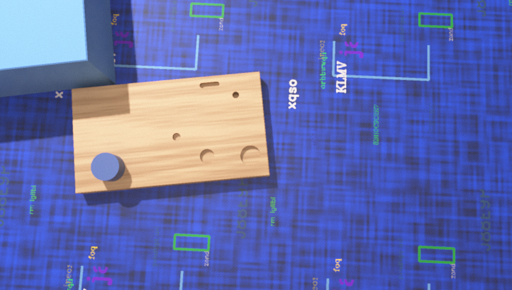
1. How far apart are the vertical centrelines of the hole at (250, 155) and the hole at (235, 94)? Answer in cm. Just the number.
5.1
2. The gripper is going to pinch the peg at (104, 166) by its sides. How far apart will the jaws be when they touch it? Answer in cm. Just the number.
2.2
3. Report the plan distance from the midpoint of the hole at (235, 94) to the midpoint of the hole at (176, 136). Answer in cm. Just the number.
5.9
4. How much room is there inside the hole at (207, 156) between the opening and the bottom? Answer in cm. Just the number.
0.4
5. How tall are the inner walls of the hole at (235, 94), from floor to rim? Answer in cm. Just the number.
0.9
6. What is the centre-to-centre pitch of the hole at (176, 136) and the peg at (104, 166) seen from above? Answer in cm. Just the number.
5.7
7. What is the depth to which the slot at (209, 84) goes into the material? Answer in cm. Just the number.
0.4
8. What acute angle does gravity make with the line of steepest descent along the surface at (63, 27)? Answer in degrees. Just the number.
90
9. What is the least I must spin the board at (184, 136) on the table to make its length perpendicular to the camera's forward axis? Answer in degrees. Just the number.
5
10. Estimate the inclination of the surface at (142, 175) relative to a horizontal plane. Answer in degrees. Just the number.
0
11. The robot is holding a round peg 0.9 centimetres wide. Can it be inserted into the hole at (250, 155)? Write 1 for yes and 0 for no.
1
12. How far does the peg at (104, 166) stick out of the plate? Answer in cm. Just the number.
1.6
